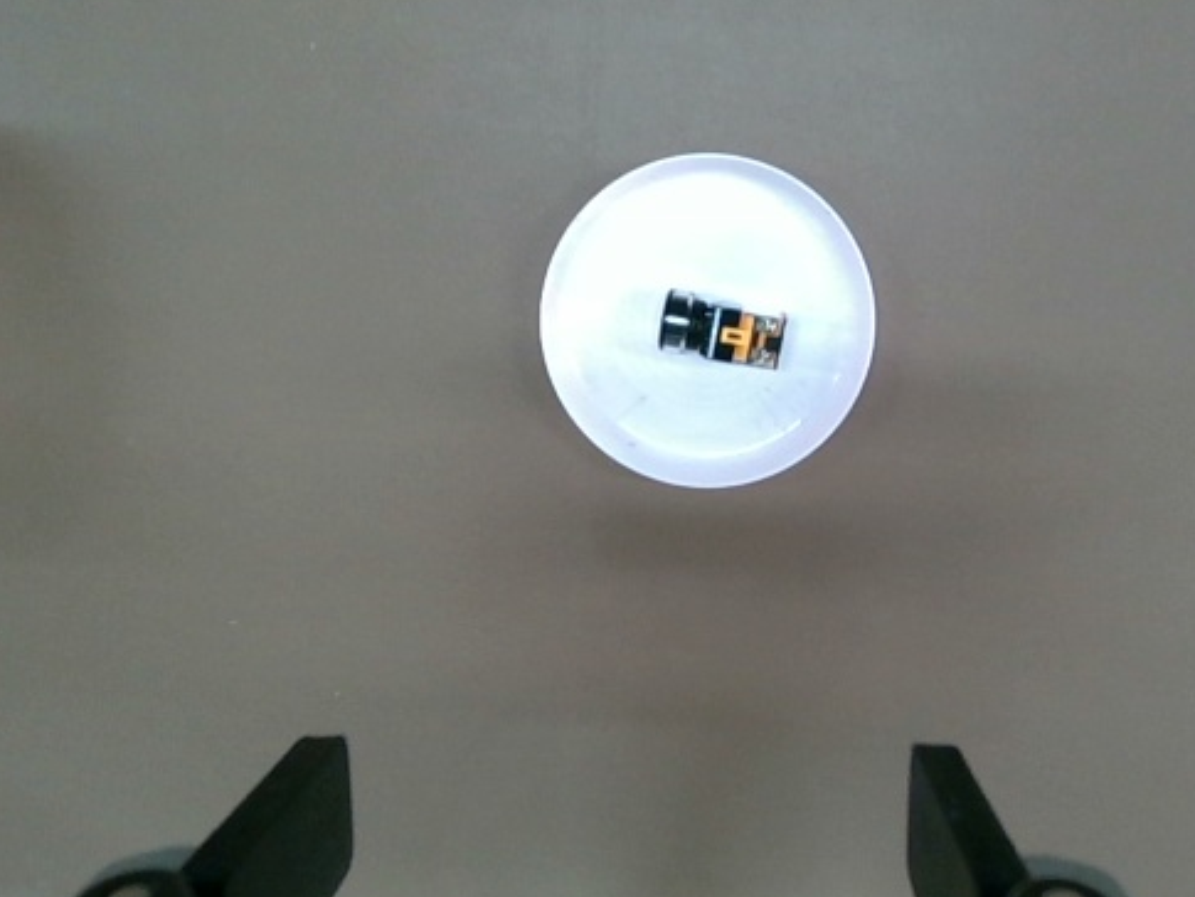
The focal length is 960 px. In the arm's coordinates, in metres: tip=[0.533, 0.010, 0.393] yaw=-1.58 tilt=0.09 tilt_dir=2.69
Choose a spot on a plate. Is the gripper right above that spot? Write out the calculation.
Plate: pixel (710, 430)
Going straight down, the gripper lands at: (701, 392)
Offset right in the image ≈ 0.005 m
Offset up in the image ≈ -0.022 m
Image right, in the arm's axes = (cos(yaw), sin(yaw)) = (cos(-1.58), sin(-1.58)) = (-0.009, -1.000)
Image up, in the arm's axes = (-sin(yaw), cos(yaw)) = (1.000, -0.009)
Move = offset right * image right + offset up * image up = 0.005 * (-0.009, -1.000) + (-0.022) * (1.000, -0.009) = (-0.022, -0.005) m
Goal = tip + move = (0.533, 0.010) + (-0.022, -0.005) = (0.511, 0.005) m
Distance to move = sqrt((-0.022)^2 + (-0.005)^2) = 0.023 m
Lined up (within 0.02 m)? 0.023 >= 0.02, so no
